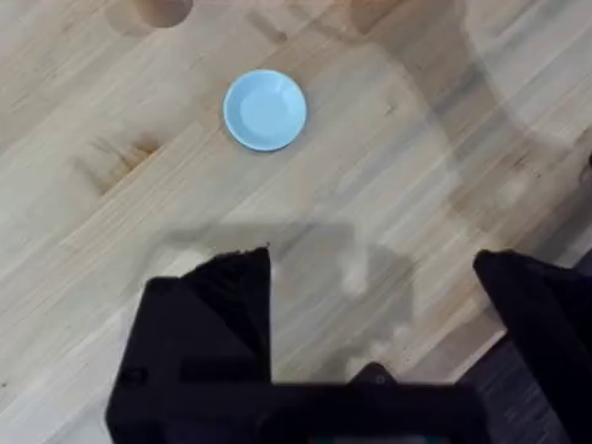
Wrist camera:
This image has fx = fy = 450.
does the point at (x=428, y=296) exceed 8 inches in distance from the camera yep
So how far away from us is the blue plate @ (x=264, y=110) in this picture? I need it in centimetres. approximately 43.5 centimetres
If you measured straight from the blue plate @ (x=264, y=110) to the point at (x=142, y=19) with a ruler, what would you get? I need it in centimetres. approximately 14.8 centimetres
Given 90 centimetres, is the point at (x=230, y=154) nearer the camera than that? yep
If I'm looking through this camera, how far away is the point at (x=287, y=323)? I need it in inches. approximately 16.8 inches
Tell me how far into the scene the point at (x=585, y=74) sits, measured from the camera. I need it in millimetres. approximately 484 millimetres
